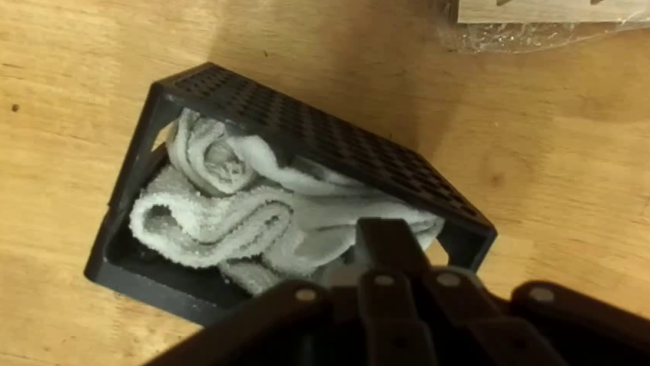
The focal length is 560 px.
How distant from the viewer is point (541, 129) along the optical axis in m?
0.336

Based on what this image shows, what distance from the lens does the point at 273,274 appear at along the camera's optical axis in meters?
0.219

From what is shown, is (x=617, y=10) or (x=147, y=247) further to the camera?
(x=617, y=10)

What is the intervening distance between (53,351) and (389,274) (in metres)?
0.310

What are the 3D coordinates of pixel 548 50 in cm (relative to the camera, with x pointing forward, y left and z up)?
(32.3, -12.4, 7.4)

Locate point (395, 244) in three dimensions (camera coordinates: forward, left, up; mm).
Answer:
(152, -18, -16)

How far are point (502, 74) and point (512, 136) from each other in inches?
1.45

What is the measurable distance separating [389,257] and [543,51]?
0.228 m

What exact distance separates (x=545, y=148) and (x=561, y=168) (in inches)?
0.64

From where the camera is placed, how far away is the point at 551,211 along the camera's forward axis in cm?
35.0

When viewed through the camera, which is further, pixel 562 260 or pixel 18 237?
pixel 562 260

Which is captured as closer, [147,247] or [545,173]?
[147,247]

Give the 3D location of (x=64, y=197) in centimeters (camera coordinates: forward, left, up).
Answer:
(33.1, 15.8, -0.9)

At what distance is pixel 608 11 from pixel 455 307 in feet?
0.809

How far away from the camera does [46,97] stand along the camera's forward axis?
1.031 feet

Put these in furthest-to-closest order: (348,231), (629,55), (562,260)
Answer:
(562,260) > (629,55) > (348,231)

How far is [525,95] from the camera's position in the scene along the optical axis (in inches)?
12.98

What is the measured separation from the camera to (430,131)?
1.090 feet

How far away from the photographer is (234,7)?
307 mm

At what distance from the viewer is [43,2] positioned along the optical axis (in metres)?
0.300

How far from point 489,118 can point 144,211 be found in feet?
0.683

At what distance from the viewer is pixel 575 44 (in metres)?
0.323

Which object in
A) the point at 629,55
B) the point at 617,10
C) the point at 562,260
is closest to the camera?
the point at 617,10
